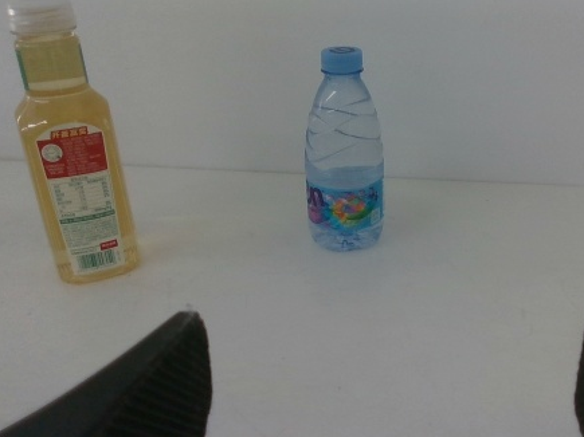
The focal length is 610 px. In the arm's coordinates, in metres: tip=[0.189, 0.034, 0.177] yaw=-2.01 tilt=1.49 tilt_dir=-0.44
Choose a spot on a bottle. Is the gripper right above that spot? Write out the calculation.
Bottle: pixel (62, 110)
Going straight down, the gripper lands: below the image
Error right in the image ≈ -0.209 m
Error up in the image ≈ 0.299 m
Image right, in the arm's axes = (cos(yaw), sin(yaw)) = (cos(-2.01), sin(-2.01)) = (-0.425, -0.905)
Image up, in the arm's axes = (-sin(yaw), cos(yaw)) = (0.905, -0.425)
Move = error right × image right + error up × image up = -0.209 × (-0.425, -0.905) + 0.299 × (0.905, -0.425) = (0.359, 0.062) m
Target = tip + move = (0.189, 0.034) + (0.359, 0.062) = (0.548, 0.096) m
Length of the move = √(0.359² + 0.062²) = 0.364 m
Lined up (within 0.02 m)? 0.364 ≥ 0.02, so no
